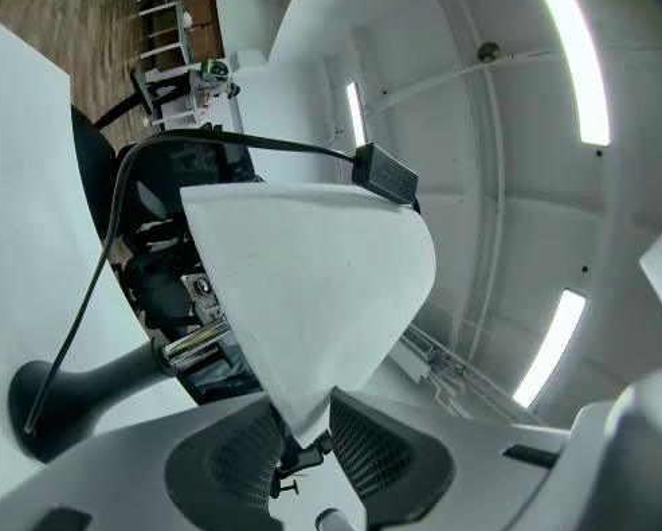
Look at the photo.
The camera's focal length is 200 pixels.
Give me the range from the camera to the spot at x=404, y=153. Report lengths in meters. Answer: 2.944 m
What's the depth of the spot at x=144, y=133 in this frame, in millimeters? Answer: 1931 mm
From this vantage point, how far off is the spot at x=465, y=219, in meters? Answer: 2.355 m
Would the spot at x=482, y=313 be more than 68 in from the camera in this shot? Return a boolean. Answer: true
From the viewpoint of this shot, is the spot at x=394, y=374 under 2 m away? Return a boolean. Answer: false
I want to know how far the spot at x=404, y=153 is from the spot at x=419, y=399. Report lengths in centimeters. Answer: 386.3 cm
